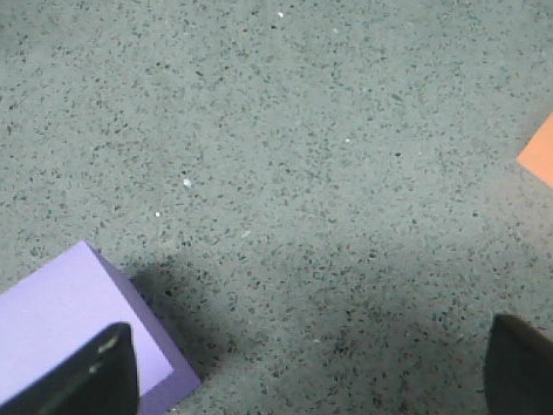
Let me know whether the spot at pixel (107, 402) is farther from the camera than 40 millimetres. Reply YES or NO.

YES.

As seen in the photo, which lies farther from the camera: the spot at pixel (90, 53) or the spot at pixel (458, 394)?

The spot at pixel (90, 53).

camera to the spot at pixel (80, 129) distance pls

301 millimetres.

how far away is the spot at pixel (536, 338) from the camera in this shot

96 millimetres.

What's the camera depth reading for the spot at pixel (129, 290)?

239 millimetres.

